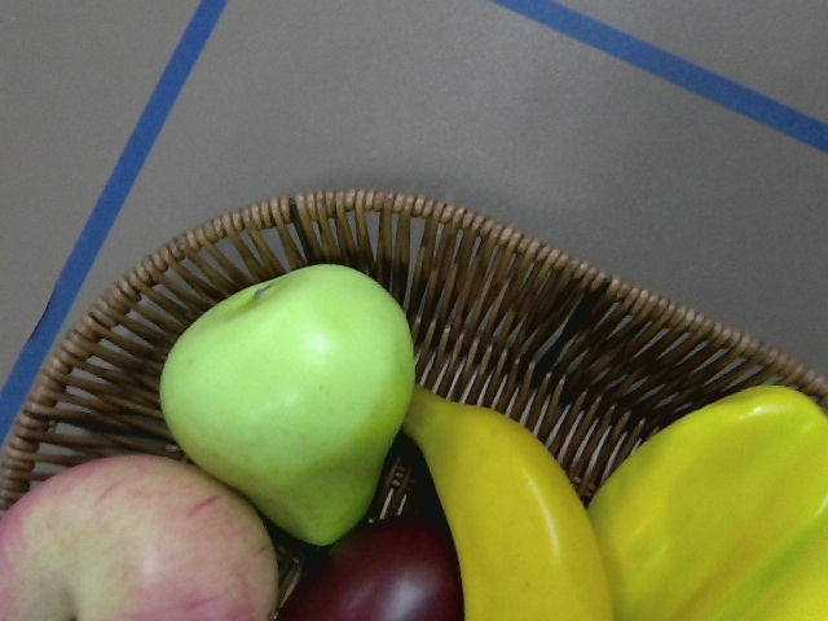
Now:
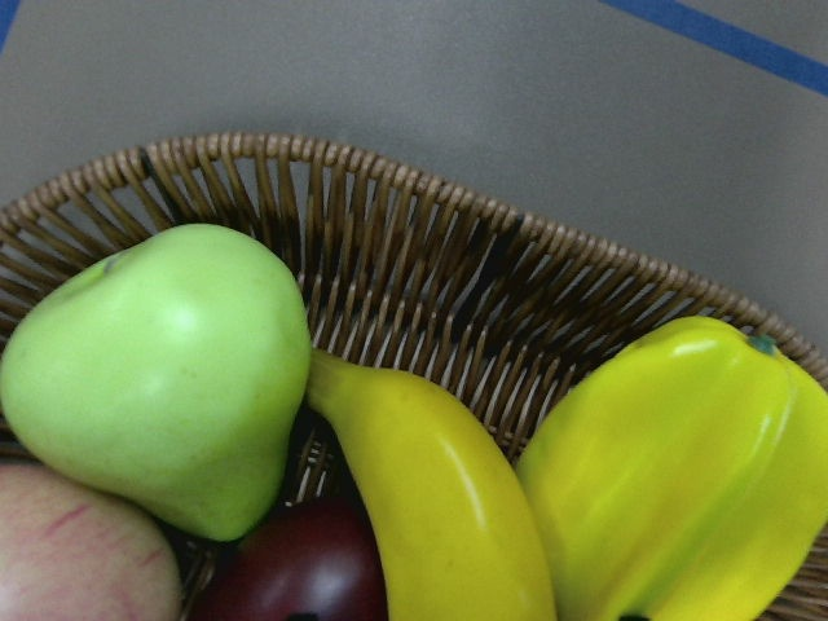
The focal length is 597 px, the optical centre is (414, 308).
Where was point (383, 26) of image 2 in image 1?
[492, 103]
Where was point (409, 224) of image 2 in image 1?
[506, 278]
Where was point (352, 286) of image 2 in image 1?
[447, 328]
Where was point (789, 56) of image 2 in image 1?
out of view
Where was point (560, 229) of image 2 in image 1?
[644, 293]
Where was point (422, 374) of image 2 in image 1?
[503, 413]
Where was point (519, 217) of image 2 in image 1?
[607, 280]
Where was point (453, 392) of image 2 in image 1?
[531, 433]
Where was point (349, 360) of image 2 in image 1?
[438, 394]
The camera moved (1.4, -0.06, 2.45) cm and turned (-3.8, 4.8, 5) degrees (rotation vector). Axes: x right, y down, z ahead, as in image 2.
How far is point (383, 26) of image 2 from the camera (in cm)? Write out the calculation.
Match in image 1: (492, 103)
Lens distortion: small
Corrected for the turn = (492, 103) rotated by (3.8, -4.8, -5) degrees = (423, 55)
Disparity in x = 423 - 383 = 40 px
Pixels from centre = 423 - 414 = 9 px
Depth = (focal length * move right - pixels from centre * move ahead) / disparity = (597 * 1.4 - 9 * 2.45) / 40 = (835.8 - 22.05) / 40 = 813.75 / 40 = 20.3 cm
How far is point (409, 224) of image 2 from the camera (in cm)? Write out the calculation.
Match in image 1: (506, 278)
Lens distortion: small
Corrected for the turn = (506, 278) rotated by (3.8, -4.8, -5) degrees = (451, 233)
Disparity in x = 451 - 409 = 42 px
Pixels from centre = 451 - 414 = 37 px
Depth = (focal length * move right - pixels from centre * move ahead) / disparity = (597 * 1.4 - 37 * 2.45) / 42 = (835.8 - 90.65) / 42 = 745.15 / 42 = 17.7 cm
